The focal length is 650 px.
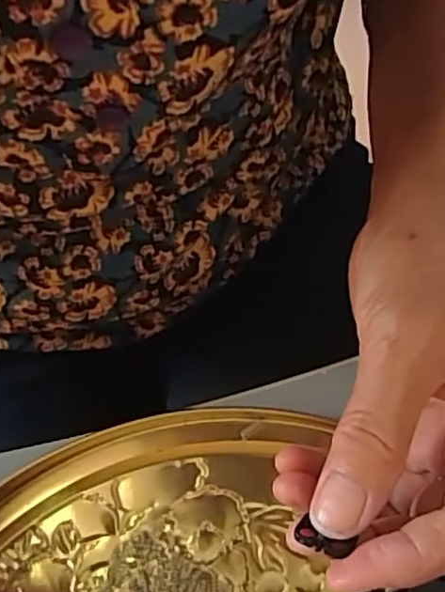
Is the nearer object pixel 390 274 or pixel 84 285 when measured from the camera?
pixel 390 274

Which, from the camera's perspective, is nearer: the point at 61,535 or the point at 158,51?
the point at 158,51

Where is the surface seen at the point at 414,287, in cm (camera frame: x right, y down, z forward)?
(5.7, -0.2, 19.2)

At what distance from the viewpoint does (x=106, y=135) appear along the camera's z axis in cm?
26.2

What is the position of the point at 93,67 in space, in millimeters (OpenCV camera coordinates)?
(-42, -75, 234)

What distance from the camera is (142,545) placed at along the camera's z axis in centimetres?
25.2

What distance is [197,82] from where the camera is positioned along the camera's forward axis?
0.24 meters

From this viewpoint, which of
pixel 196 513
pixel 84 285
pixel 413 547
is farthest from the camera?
pixel 84 285

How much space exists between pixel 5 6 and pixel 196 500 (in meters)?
0.18

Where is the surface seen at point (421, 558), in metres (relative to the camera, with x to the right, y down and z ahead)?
(0.055, 0.073, 0.170)

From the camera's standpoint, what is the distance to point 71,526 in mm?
259

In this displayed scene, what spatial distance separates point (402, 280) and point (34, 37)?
0.13 metres

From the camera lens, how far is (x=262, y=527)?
25.1 centimetres

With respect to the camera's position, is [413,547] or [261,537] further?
[261,537]

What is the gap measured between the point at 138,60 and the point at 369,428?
145 millimetres

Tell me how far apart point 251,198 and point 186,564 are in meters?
0.19

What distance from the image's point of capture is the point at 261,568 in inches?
9.70

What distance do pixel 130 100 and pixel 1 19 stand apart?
1.99 inches

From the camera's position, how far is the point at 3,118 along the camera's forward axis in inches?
9.81

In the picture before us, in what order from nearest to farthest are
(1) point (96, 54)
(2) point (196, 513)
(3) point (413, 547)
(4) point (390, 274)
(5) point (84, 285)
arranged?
(3) point (413, 547), (4) point (390, 274), (1) point (96, 54), (2) point (196, 513), (5) point (84, 285)

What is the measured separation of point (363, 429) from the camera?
0.18 metres

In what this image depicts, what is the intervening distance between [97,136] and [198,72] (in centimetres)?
4.8

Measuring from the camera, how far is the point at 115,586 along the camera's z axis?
247 mm
